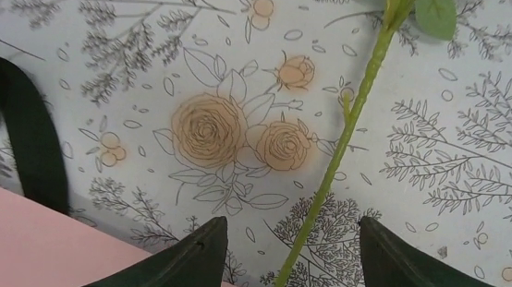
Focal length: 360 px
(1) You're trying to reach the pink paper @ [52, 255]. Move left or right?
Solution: My answer: left.
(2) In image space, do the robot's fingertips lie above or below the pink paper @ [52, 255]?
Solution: The robot's fingertips appear above the pink paper @ [52, 255] in the 2D image.
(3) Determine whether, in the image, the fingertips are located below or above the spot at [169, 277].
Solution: In the image, the fingertips are above the spot at [169, 277].
